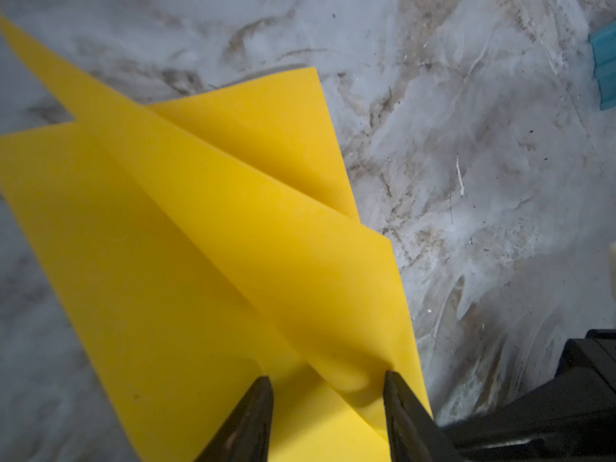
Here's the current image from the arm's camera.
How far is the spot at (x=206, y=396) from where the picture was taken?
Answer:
9 centimeters.
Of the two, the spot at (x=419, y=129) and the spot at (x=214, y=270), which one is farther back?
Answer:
The spot at (x=419, y=129).
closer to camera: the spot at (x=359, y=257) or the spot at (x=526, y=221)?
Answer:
The spot at (x=359, y=257).
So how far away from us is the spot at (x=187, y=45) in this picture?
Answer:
9 centimeters.
